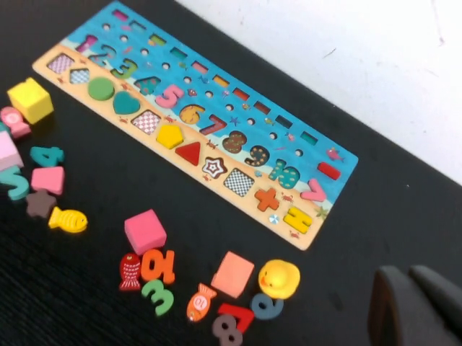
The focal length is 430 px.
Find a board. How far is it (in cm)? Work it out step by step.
Position in the image: (326, 163)
Edges: (72, 32), (332, 205)
Span in the image = √((332 − 72)² + (205 − 32)²) = 312 px
Actual span ≈ 46.2 cm
Distance = focal length × actual span / span in the image = 430 × 46.2 / 312 = 63.7 cm
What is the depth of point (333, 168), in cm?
66.4
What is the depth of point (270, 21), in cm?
68.5
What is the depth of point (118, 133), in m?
0.598
